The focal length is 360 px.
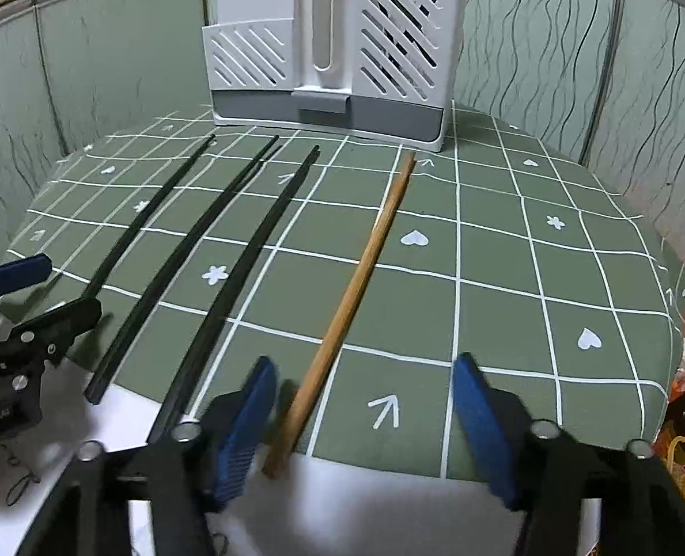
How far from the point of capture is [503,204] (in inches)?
8.79

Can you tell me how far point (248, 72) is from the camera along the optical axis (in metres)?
0.287

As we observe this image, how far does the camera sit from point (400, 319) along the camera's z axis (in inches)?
6.14

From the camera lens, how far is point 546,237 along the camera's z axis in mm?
198

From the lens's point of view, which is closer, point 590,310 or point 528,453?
point 528,453

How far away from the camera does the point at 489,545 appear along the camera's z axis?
8.5 centimetres

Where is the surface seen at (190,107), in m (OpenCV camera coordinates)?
(-0.200, -0.221, 0.395)

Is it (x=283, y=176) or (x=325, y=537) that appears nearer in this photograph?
(x=325, y=537)

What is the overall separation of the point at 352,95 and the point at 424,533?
0.986ft

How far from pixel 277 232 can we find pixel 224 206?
1.92 inches

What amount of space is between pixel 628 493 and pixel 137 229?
26.4cm

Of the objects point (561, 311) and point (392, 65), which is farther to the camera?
point (392, 65)

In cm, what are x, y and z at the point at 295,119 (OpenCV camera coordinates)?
(-4.5, -14.8, 30.7)

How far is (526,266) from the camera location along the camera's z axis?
0.180m

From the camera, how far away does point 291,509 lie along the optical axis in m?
0.100

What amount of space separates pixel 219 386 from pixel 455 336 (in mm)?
102

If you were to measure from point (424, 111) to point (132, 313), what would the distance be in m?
0.254

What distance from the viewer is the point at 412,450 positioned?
11.5 cm

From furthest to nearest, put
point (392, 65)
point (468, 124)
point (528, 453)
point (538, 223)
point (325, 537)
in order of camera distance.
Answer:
point (468, 124)
point (392, 65)
point (538, 223)
point (325, 537)
point (528, 453)

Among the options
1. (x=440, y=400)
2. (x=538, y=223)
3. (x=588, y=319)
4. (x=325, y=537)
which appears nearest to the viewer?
(x=325, y=537)

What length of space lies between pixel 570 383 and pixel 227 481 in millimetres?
139

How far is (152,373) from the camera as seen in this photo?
0.135m

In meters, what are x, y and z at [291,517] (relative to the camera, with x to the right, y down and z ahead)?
(-0.018, 0.079, 0.097)
